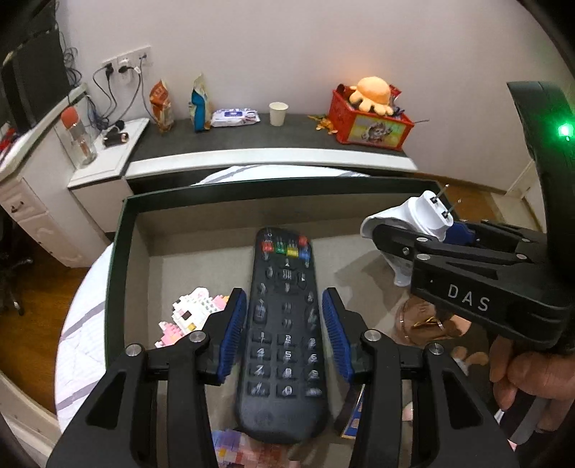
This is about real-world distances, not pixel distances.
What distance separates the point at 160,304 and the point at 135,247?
48mm

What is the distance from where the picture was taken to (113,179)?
0.610 metres

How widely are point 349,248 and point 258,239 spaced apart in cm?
8.3

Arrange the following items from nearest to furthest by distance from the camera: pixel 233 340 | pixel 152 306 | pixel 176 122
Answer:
1. pixel 233 340
2. pixel 152 306
3. pixel 176 122

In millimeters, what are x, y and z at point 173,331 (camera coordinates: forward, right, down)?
(121, -70, 61)

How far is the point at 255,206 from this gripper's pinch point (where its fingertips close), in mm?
74

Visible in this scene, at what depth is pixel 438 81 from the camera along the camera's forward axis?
28.81 inches

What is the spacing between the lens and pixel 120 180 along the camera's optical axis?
62.5 cm

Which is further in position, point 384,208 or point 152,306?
point 384,208

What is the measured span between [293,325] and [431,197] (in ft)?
0.407

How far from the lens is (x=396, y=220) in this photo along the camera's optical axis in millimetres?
139

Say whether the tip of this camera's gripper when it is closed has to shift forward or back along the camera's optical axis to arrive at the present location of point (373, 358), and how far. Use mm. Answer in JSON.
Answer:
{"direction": "back", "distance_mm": 67}

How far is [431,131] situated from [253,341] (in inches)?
59.33

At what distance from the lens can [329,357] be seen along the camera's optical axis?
0.144m

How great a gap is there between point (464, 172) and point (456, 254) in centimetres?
206.2

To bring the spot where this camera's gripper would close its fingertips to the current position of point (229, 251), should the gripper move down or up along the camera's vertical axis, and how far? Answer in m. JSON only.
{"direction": "up", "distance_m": 0.023}

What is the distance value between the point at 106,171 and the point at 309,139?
796 millimetres

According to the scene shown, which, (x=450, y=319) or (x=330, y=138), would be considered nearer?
(x=450, y=319)

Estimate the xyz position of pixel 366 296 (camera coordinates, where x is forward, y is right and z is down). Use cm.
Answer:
(17.3, 7.1, 5.1)

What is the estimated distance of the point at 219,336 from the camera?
0.077 m

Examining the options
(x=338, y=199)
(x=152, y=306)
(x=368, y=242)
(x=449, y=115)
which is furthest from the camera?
(x=449, y=115)

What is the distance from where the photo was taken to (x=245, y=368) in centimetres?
10.1

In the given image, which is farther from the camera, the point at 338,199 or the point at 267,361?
the point at 338,199

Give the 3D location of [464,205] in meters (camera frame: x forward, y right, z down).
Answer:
(1.390, 1.535, -0.263)

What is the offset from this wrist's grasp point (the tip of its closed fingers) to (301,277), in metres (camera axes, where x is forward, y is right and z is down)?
(0.028, 0.014, -0.006)

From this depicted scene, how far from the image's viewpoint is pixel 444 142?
3.634 feet

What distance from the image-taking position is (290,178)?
0.518 feet
